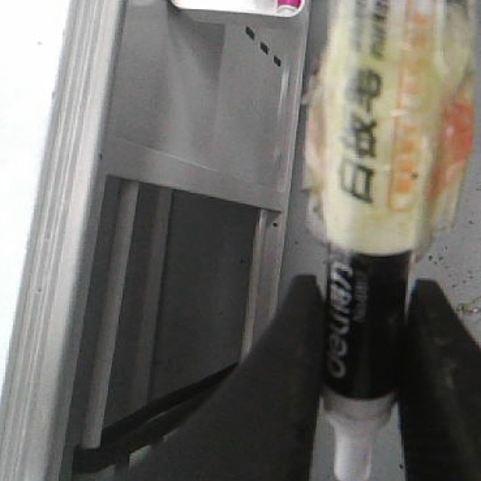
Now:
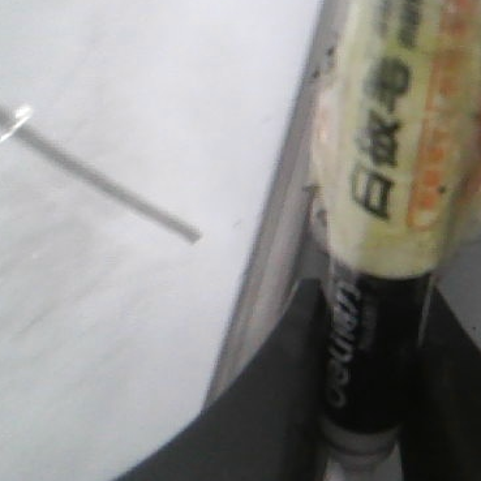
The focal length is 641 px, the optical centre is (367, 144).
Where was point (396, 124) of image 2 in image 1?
moved
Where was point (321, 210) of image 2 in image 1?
moved
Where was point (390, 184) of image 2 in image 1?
moved
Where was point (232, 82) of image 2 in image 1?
out of view
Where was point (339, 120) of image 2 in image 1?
moved
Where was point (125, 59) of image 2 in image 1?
out of view
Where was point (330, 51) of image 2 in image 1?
moved
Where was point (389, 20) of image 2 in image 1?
moved
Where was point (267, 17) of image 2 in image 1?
out of view
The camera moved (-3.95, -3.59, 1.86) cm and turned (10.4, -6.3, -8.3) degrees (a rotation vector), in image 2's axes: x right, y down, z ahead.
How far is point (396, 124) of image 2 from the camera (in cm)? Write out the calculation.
Same point in image 1: it moved, so can't triangulate
Estimated depth ≈ 7.3 cm
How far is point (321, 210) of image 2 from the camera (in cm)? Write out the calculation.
Same point in image 1: it moved, so can't triangulate
Estimated depth ≈ 8.9 cm
